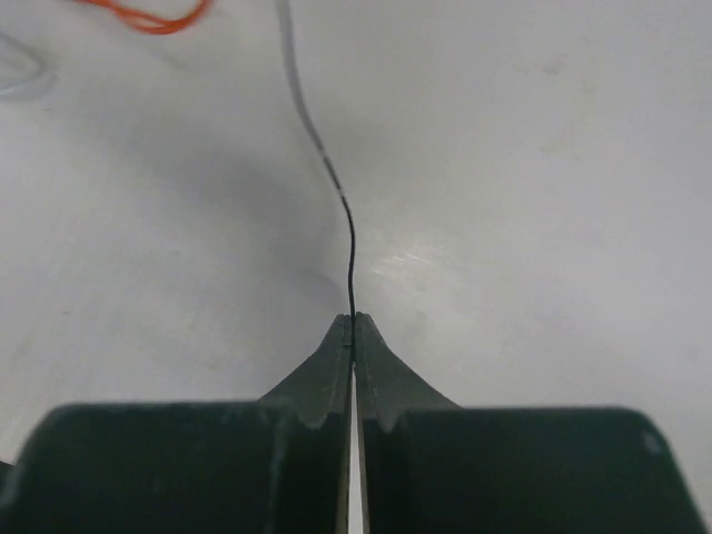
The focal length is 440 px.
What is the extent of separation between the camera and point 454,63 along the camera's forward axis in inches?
6.29

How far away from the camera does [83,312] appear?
0.507 ft

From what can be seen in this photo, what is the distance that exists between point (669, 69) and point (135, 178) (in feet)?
0.686

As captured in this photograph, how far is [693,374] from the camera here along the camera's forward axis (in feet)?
0.646

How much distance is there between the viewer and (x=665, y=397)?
0.197m

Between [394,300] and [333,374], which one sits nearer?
[333,374]

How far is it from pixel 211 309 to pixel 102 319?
0.039 m

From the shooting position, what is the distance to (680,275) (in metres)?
0.188

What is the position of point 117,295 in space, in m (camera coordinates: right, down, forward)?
(-0.087, 0.008, 0.155)

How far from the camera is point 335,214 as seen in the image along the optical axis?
16.2 cm

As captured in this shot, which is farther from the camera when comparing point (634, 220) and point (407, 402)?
point (634, 220)

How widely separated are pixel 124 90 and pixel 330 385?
12.6 centimetres

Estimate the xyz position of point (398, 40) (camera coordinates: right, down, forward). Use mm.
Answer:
(15, -84, 156)

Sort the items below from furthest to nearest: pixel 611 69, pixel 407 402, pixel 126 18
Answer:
pixel 611 69 → pixel 126 18 → pixel 407 402

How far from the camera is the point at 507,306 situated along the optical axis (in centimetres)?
17.8

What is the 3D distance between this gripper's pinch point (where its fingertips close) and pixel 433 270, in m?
0.042

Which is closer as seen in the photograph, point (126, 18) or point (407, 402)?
point (407, 402)

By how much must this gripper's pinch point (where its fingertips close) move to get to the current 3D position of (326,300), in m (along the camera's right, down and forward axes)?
(-0.010, -0.007, 0.017)

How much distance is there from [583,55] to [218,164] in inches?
5.69

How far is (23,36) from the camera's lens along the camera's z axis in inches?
5.46

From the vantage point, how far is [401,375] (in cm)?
9.3

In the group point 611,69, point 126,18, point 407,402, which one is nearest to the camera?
point 407,402

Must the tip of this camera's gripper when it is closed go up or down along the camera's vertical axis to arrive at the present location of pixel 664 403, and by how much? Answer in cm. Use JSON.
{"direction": "down", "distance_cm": 4.2}

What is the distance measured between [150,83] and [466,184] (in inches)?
4.66

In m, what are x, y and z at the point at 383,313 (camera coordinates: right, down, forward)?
(0.010, 0.016, 0.171)

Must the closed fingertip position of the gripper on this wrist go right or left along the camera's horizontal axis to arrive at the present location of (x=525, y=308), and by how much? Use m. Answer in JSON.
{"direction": "right", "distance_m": 0.071}

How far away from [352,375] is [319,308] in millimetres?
72
